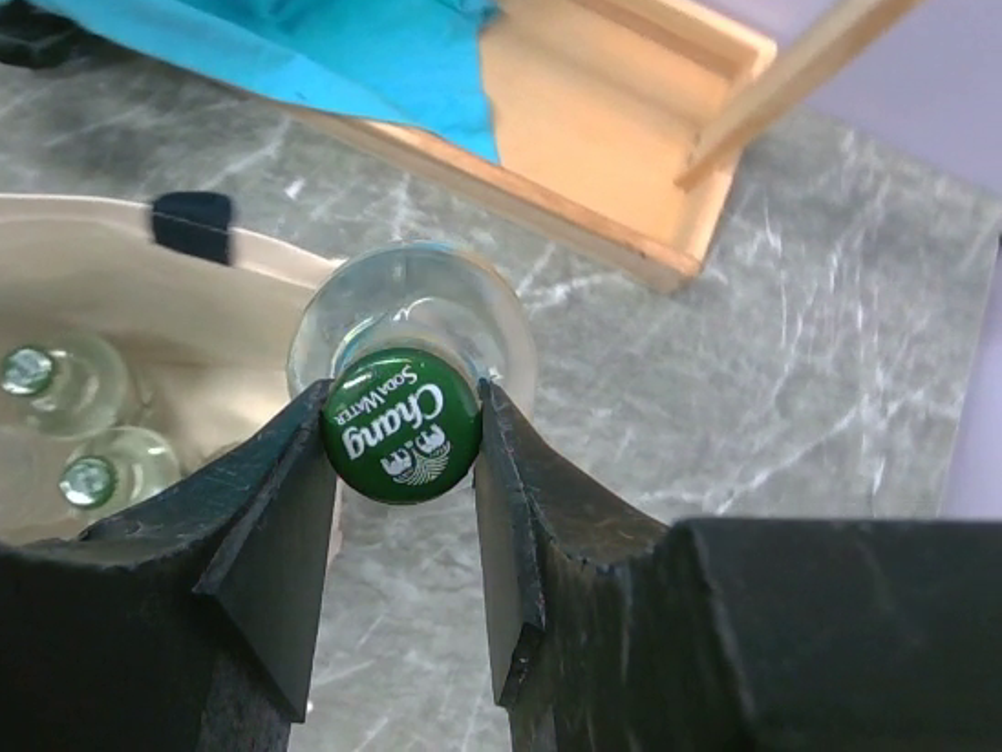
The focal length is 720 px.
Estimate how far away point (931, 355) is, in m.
0.63
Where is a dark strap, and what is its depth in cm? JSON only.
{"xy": [191, 220], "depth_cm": 31.0}
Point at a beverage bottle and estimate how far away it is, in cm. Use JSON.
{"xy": [414, 322], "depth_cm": 15.3}
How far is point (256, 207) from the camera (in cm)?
57.9
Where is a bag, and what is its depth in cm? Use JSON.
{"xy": [57, 262], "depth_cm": 36.9}
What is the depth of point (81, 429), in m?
0.41
